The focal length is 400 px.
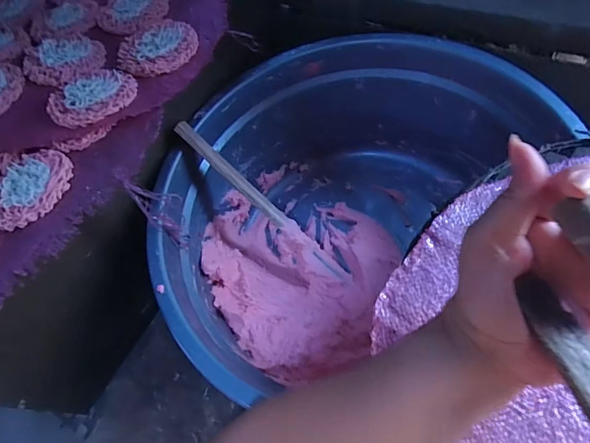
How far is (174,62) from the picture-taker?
0.398m

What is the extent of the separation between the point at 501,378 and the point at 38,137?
409 millimetres

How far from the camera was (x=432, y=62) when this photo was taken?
45.6 centimetres

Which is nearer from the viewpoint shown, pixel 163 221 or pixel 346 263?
pixel 163 221

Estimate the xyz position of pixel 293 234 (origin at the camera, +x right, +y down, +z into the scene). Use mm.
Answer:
(-1, 15, 455)

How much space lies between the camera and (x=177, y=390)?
49.4 centimetres

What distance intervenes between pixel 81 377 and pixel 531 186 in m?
0.492

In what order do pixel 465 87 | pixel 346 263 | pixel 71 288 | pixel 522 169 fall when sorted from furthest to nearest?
pixel 346 263 > pixel 465 87 > pixel 71 288 > pixel 522 169

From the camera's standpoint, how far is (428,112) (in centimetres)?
50.5

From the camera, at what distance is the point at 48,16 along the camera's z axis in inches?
18.50

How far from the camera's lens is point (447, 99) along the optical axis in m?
0.476

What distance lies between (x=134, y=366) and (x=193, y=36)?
0.394 m

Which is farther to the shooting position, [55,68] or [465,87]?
[465,87]

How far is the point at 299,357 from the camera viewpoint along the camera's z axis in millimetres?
405

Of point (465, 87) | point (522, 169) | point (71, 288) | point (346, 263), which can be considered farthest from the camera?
point (346, 263)

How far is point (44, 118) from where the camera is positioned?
1.212 feet

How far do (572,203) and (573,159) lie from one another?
0.201 metres

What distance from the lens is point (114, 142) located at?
36.1 centimetres

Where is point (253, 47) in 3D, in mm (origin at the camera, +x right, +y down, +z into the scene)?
(-46, -192, 448)

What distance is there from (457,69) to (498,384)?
34.9 cm

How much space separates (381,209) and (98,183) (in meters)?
0.357

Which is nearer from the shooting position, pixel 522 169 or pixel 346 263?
pixel 522 169

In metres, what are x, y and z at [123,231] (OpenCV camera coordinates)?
(-0.185, 0.011, 0.436)
